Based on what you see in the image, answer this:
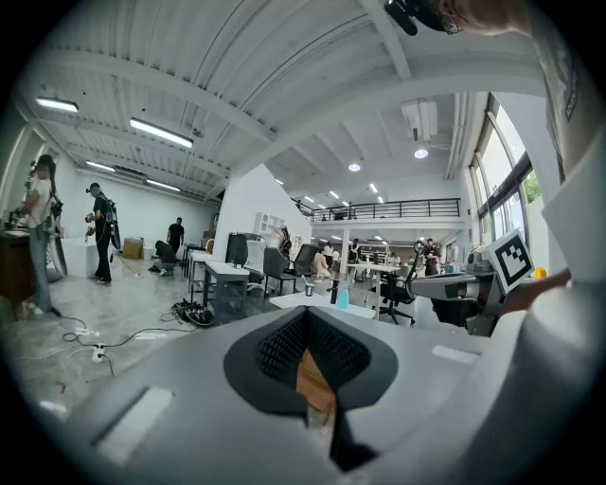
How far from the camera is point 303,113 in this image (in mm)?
1493

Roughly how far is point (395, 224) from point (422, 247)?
4.780m

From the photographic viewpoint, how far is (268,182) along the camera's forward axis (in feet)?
14.756

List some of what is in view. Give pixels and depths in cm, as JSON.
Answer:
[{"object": "spray bottle", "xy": [342, 296], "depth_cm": 93.8}]

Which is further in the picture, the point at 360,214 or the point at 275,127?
the point at 360,214

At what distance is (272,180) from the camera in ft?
15.228

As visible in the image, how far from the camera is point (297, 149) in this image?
631.0cm

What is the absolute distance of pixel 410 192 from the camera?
5.631 metres

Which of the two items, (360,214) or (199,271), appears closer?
(199,271)

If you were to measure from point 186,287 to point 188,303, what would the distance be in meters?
0.949

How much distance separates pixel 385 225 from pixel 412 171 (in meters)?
2.868

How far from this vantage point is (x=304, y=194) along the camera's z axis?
8.763 m

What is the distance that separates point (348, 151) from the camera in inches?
244.61

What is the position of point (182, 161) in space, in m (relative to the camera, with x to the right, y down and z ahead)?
(-2.728, -1.745, 2.349)

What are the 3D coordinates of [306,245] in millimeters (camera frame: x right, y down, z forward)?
(4, 87, 2355)

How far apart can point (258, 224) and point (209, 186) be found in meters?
2.134

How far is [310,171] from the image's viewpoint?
322.78 inches
